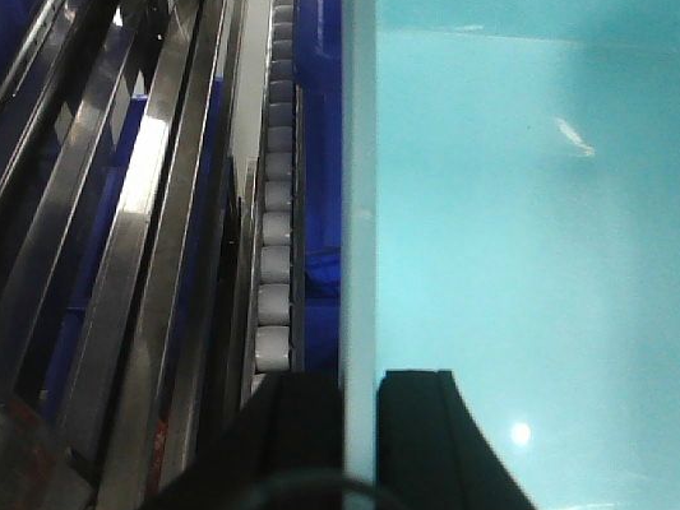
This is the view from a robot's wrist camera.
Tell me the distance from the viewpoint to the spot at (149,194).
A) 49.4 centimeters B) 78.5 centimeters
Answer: A
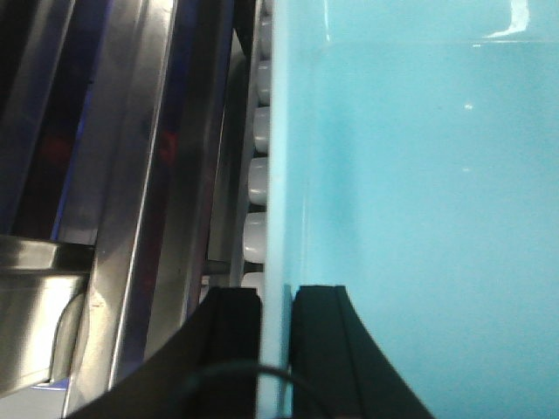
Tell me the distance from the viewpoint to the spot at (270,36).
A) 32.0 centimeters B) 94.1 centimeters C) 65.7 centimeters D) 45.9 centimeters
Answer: A
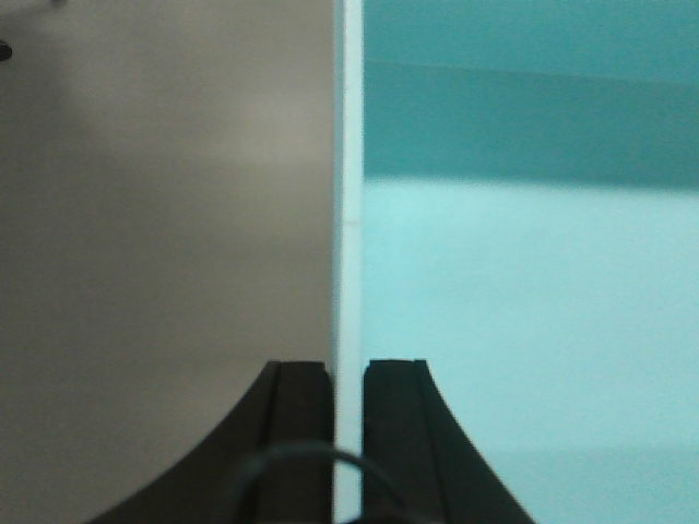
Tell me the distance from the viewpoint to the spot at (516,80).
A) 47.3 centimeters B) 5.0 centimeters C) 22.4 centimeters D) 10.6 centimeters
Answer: C
